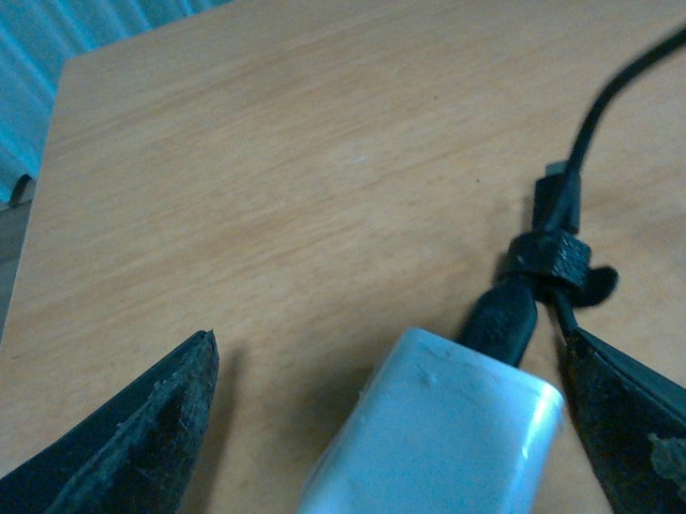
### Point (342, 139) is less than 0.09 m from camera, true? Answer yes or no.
no

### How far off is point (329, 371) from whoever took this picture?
approximately 0.121 m

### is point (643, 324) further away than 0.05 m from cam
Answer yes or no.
yes

